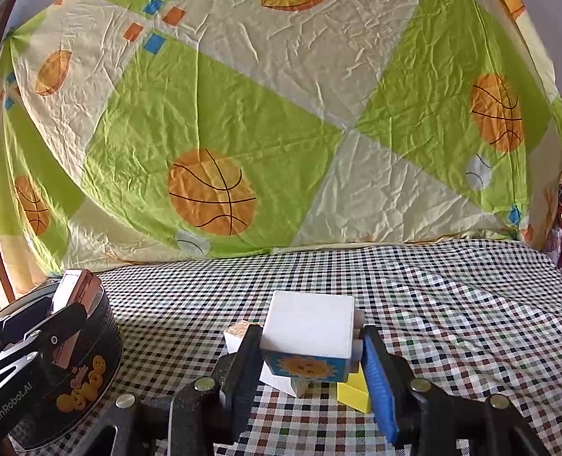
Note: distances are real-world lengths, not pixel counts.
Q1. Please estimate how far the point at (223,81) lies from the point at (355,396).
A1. 18.3 inches

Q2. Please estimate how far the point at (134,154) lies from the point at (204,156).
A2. 5.6 inches

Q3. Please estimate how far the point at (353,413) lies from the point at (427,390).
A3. 5.4 inches

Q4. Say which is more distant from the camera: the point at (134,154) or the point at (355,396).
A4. The point at (134,154)

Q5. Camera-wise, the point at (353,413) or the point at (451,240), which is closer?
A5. The point at (353,413)

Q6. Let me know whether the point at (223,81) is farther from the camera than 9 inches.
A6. Yes

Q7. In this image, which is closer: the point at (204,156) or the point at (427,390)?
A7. The point at (427,390)

